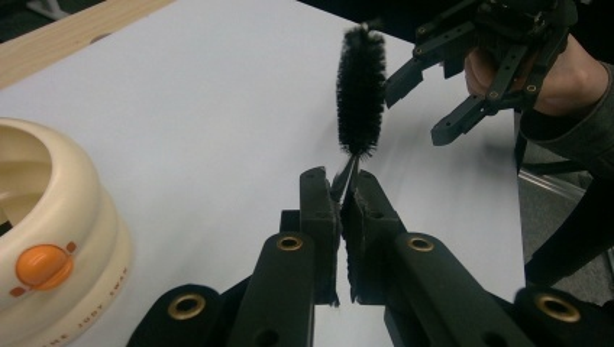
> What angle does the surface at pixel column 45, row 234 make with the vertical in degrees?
48
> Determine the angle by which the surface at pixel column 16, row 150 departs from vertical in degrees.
1
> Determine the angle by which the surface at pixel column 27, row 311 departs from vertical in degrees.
5
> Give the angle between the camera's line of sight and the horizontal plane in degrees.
51
